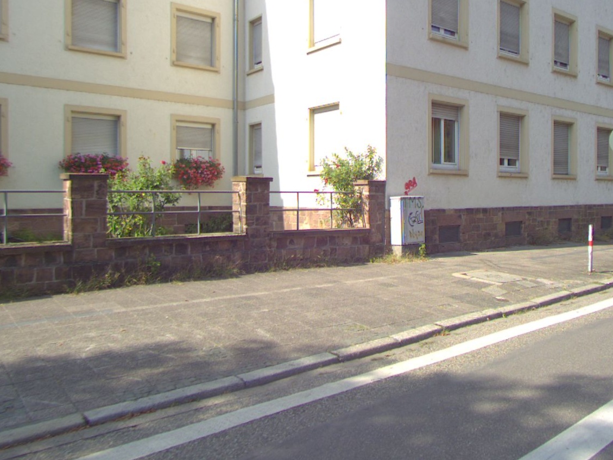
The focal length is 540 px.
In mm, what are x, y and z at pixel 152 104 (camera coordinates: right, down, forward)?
(-4147, -3265, 14351)

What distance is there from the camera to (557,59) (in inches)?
617

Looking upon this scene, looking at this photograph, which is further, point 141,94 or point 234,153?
point 234,153

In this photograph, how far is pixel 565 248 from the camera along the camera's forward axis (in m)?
13.7

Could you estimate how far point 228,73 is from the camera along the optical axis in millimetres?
15649

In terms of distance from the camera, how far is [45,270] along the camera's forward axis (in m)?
7.48

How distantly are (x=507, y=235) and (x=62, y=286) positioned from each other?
10789 mm

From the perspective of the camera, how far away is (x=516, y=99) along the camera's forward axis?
1411 cm

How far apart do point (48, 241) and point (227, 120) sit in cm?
876

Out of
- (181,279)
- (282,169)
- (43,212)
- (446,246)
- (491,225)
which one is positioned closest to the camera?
(43,212)

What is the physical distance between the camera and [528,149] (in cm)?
1456

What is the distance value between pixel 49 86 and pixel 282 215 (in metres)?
6.53

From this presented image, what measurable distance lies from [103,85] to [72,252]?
23.7 feet

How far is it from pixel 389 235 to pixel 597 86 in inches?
402

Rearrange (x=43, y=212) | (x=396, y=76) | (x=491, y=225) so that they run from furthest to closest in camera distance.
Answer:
(x=491, y=225) → (x=396, y=76) → (x=43, y=212)

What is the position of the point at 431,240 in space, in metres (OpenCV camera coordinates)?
(2.83, 0.22, 12.23)

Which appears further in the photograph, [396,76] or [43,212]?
[396,76]

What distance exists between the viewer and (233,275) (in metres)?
9.04

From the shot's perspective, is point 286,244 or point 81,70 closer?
point 286,244

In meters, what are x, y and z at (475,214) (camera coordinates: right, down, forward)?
(4.16, -0.36, 13.23)

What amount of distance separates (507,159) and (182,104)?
901 cm

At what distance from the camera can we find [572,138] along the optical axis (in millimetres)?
16193

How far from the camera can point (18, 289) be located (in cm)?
727
